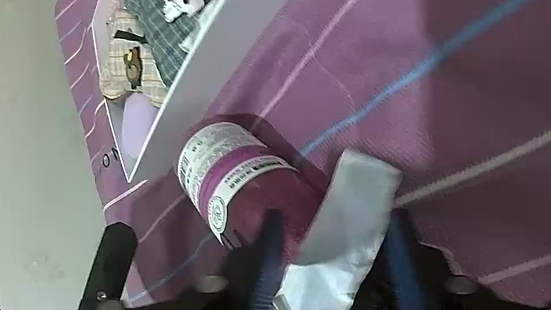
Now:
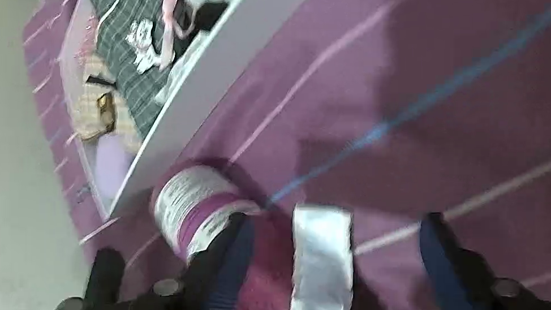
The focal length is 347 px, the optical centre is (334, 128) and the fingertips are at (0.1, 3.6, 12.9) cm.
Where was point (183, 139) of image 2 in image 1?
[210, 93]
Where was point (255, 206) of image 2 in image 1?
[284, 162]
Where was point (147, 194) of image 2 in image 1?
[173, 156]
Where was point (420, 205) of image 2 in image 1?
[461, 152]
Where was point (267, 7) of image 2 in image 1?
out of view
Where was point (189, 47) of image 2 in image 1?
out of view
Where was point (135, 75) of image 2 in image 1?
[162, 25]
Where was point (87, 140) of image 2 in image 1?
[114, 100]
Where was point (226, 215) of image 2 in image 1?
[251, 167]
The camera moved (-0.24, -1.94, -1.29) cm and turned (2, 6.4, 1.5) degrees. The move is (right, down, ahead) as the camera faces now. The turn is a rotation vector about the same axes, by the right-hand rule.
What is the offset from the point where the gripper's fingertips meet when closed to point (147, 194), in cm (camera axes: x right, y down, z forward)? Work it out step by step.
In image 1: (173, 156)
Lens distortion: too large to triangulate
Depth by eye ≈ 24.7 cm
Right of the camera ≈ -15.1 cm
Down from the camera ≈ 5.3 cm
From the fingertips = (right, down, depth) - fingertips = (-15.1, 5.3, 24.7) - (0.1, 3.6, 12.9) = (-15.2, 1.7, 11.8) cm
Between the fingers? no
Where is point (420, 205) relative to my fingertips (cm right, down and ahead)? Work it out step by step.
In image 1: (461, 152)
Lens distortion: small
Corrected for the turn = (461, 152) rotated by (-2, -6.4, -1.5) degrees = (420, 160)
Shift in y = 160 - 205 = -45 px
Pixels from centre = 160 - 128 = 32 px
Depth = (focal length · move down - pixels from centre · move ahead) / shift = (347 · (-1.94) - 32 · (-1.29)) / (-45) = (-673.18 - (-41.28)) / (-45) = -631.9 / (-45) = 14.0 cm
Right of the camera ≈ 3.6 cm
Down from the camera ≈ 3.2 cm
From the fingertips = (right, down, depth) - fingertips = (3.6, 3.2, 14.0) - (0.1, 3.6, 12.9) = (3.5, -0.4, 1.1) cm
Between the fingers? maybe
